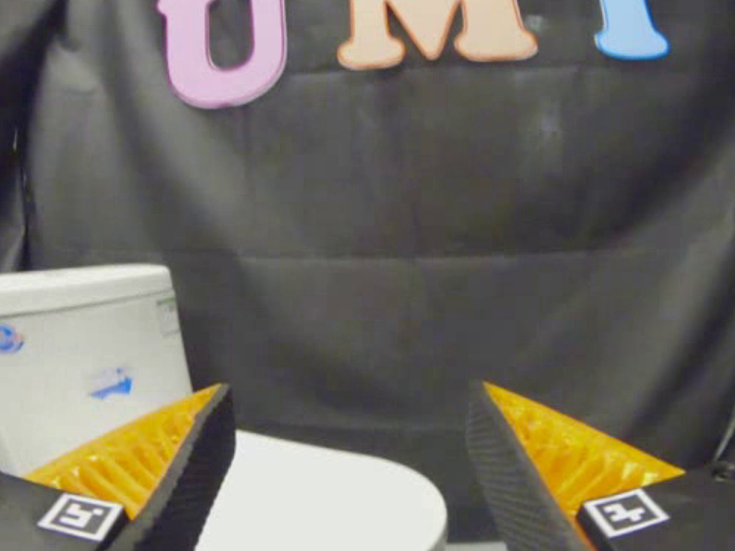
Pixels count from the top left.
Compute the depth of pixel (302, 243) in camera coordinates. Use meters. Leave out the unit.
0.858
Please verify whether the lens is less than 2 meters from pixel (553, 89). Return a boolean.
True
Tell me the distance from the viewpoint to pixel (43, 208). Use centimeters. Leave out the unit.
86.1
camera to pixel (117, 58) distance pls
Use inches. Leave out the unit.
33.2
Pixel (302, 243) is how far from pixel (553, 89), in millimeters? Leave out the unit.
546
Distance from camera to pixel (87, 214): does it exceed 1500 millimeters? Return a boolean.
False
